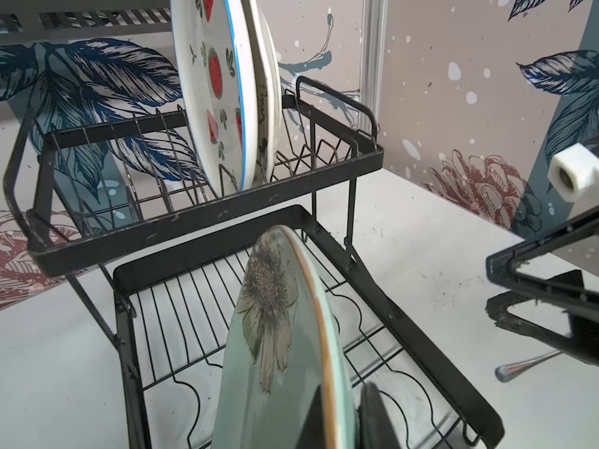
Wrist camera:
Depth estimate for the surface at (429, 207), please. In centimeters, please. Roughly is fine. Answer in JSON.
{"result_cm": 63}
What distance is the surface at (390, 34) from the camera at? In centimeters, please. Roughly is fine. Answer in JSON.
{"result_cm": 68}
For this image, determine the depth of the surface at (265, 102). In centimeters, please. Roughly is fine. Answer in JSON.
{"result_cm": 22}
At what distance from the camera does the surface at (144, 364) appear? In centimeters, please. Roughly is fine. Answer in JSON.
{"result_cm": 40}
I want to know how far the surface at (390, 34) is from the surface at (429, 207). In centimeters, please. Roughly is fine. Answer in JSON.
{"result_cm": 38}
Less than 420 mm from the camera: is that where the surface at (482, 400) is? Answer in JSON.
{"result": true}
